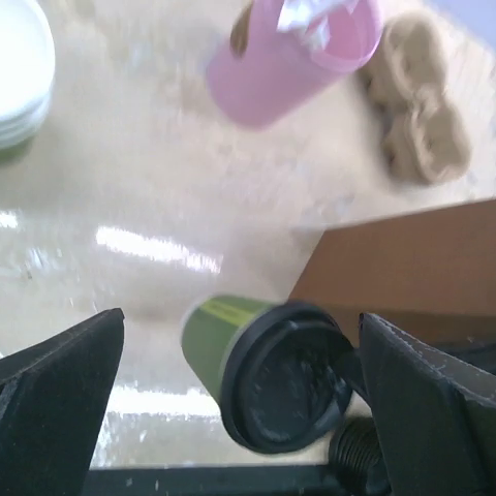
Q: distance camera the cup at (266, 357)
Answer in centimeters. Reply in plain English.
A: I'd estimate 21.9 cm.
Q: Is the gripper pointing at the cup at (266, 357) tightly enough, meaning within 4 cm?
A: no
